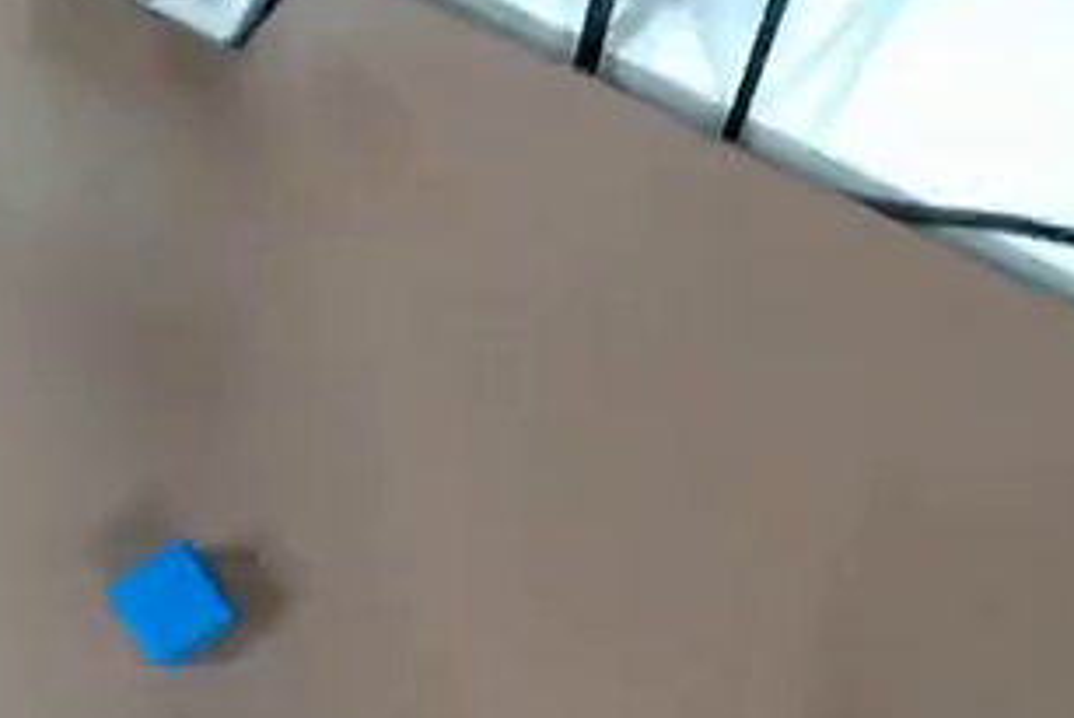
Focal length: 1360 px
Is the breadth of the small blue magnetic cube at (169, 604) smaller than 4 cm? Yes
